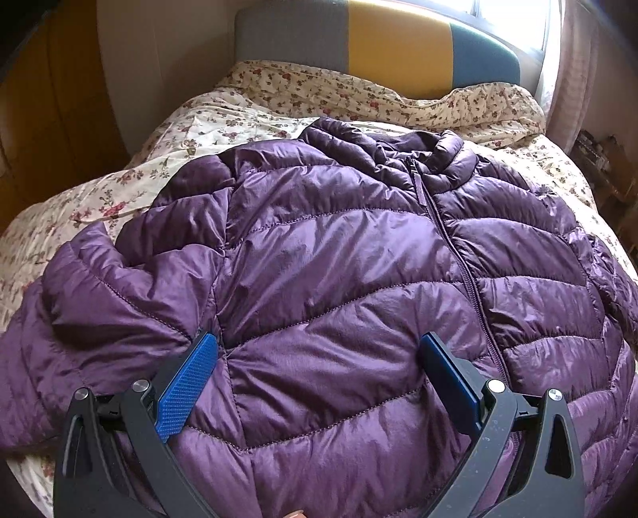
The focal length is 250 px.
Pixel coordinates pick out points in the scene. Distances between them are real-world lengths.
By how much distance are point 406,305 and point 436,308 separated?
0.059 feet

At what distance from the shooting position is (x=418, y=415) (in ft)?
0.260

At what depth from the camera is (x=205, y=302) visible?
0.105 m

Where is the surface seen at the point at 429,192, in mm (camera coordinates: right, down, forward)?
(96, -64, 191)

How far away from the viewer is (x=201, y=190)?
15.1cm

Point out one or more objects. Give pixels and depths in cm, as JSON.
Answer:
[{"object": "bed", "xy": [120, 187], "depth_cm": 20.6}]

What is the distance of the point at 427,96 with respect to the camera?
62.6 centimetres

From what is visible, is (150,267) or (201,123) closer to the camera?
(150,267)

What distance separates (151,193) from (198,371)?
0.708 ft

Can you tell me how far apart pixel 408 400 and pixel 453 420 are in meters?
0.022

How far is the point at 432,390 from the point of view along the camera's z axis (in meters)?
0.089

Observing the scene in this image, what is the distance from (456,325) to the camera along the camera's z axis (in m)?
0.109

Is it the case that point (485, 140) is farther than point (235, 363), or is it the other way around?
point (485, 140)

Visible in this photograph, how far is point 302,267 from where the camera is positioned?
0.121m

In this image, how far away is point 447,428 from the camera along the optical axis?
74 millimetres

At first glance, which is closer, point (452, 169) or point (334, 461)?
point (334, 461)

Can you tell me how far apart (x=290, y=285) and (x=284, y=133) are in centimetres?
39.7

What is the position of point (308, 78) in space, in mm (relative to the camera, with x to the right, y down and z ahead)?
(-34, -581, 597)
